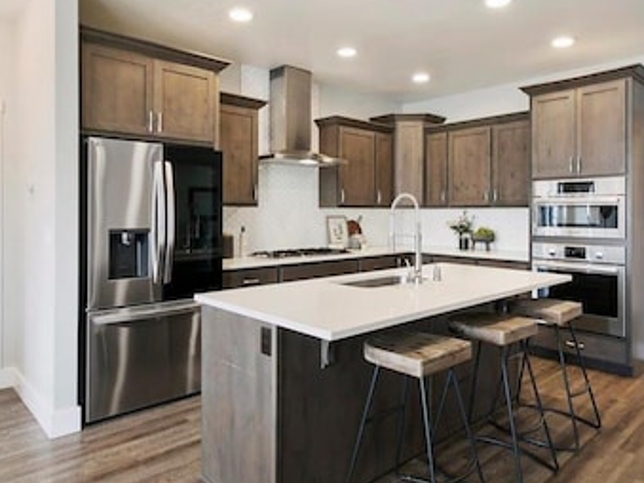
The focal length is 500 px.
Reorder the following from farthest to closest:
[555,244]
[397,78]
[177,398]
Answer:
[397,78] → [555,244] → [177,398]

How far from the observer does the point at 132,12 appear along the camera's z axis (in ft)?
11.9

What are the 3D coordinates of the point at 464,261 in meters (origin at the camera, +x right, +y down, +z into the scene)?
(1.55, 0.19, 5.35)

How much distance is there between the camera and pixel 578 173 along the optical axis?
14.1 ft

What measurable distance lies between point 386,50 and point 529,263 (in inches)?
97.0

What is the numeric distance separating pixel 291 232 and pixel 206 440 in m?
3.12

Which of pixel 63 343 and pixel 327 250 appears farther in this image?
pixel 327 250

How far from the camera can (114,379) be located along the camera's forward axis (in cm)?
342

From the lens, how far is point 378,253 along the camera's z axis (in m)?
5.40

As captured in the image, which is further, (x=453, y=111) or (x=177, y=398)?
(x=453, y=111)

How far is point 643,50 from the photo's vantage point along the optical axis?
425 centimetres

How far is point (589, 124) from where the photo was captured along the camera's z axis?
4.21 metres

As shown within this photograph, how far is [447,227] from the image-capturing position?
615cm

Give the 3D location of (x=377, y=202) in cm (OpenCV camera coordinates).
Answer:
(67, -49, 594)

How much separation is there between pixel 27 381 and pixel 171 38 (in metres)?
2.87

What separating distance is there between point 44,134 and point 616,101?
4366 millimetres

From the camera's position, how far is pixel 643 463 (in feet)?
8.88

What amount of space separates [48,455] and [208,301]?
1.44 meters

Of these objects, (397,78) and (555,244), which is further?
(397,78)

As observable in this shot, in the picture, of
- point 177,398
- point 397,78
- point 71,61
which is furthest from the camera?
point 397,78

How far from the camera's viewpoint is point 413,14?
11.6ft

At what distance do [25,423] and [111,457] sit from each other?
35.0 inches

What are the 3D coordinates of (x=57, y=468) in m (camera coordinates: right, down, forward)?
(-1.39, 1.19, 2.81)
